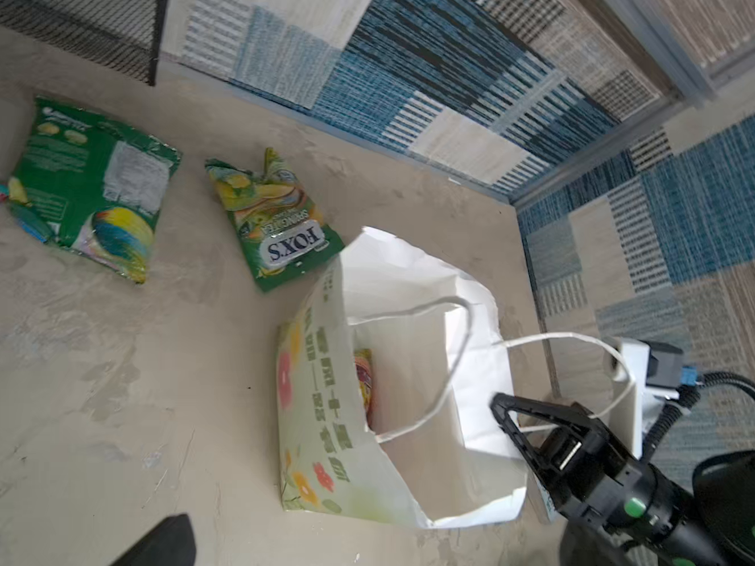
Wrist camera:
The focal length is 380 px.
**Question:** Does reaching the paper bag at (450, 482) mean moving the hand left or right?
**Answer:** Confirmed: right.

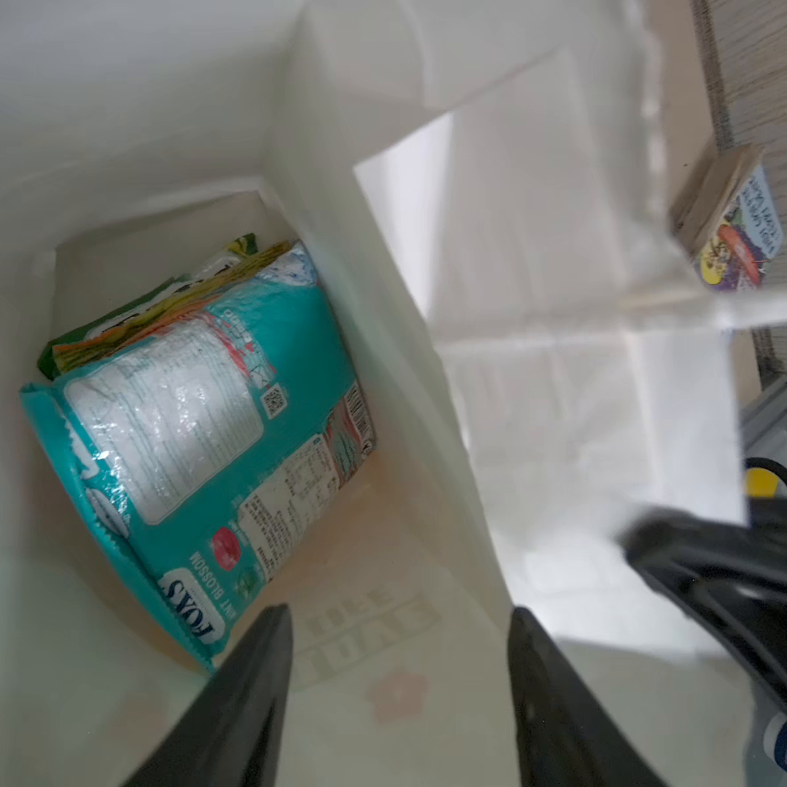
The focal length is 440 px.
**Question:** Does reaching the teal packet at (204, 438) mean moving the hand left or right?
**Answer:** Confirmed: left.

